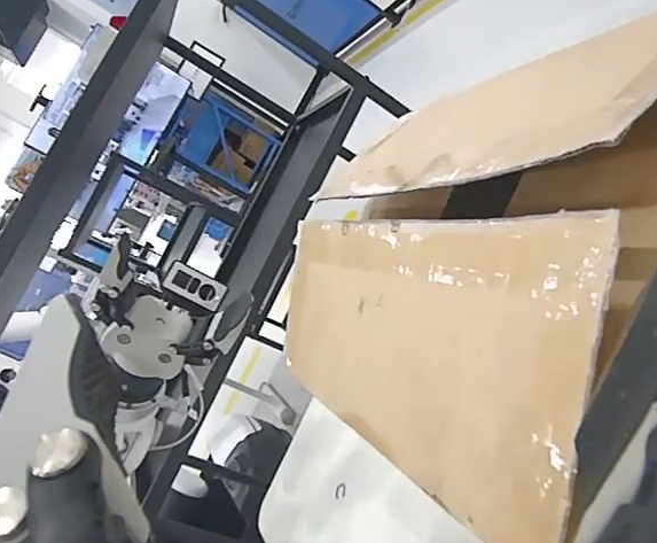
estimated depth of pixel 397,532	50.0 centimeters
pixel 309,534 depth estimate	61.9 centimeters
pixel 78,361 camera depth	10.4 centimeters
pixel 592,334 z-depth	17.0 centimeters
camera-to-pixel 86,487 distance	7.9 centimeters
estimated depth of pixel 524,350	19.8 centimeters
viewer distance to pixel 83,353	10.7 centimeters
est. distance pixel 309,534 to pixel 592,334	53.0 centimeters
